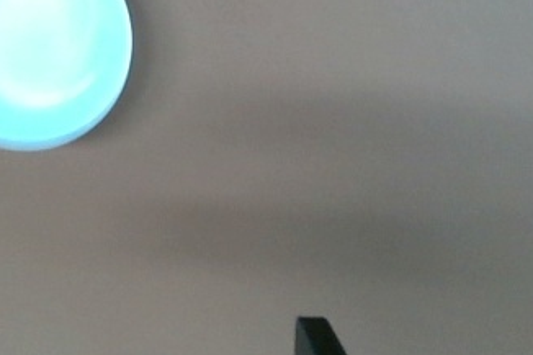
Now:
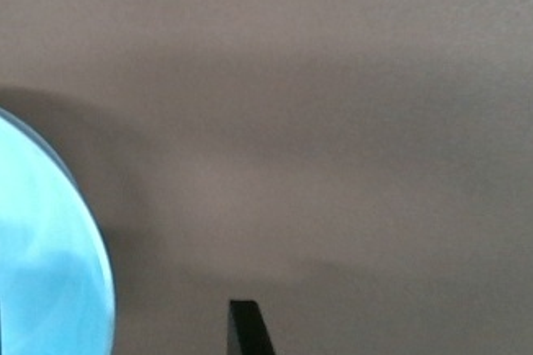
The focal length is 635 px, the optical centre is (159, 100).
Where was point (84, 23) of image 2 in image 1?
out of view
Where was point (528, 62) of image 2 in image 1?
out of view
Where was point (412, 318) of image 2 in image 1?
[284, 61]
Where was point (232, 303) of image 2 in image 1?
on the gripper
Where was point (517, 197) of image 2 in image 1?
out of view
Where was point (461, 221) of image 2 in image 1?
[305, 6]
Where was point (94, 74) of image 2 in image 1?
out of view
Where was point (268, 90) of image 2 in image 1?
out of view
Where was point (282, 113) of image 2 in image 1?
out of view
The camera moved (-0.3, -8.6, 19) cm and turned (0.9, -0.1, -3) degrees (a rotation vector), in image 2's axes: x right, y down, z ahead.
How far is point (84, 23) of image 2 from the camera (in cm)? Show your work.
In image 1: out of view, so can't triangulate
Depth ≈ 19.0 cm
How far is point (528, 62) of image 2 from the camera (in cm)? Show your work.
In image 1: out of view, so can't triangulate
Depth ≈ 19.4 cm
